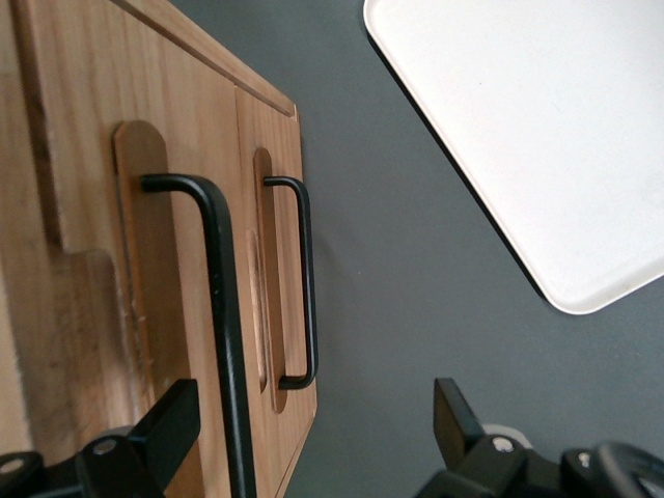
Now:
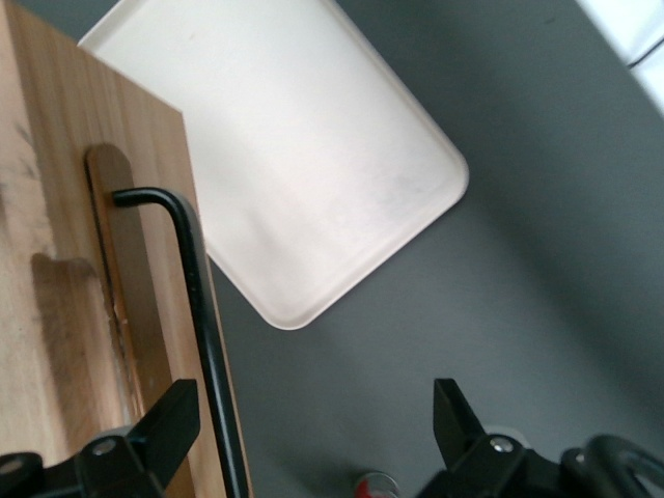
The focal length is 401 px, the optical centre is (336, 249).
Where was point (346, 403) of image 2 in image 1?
[617, 401]
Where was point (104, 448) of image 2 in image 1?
on the gripper
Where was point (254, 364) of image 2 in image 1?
[518, 346]
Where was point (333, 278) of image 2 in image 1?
[632, 263]
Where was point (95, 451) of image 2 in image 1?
on the gripper
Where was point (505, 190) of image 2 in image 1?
out of view
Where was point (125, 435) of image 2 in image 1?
on the gripper
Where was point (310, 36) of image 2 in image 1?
out of view
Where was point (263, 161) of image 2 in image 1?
[574, 122]
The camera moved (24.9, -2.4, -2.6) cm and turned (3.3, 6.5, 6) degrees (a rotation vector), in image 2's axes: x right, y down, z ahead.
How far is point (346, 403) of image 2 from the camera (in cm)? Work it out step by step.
Same point in image 1: (617, 401)
Lens distortion: small
Corrected for the turn = (617, 401) rotated by (-3.3, -6.5, -6) degrees = (573, 389)
Shift in x = 573 - 346 = 227 px
Pixels from centre = 573 - 336 = 237 px
Depth = (focal length * move right - pixels from centre * move ahead) / shift = (401 * 24.9 - 237 * (-2.6)) / 227 = (9984.9 - (-616.2)) / 227 = 10601.1 / 227 = 46.7 cm
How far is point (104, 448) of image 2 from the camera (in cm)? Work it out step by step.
Same point in image 1: it moves with the camera, so can't triangulate
Depth ~ 9.5 cm
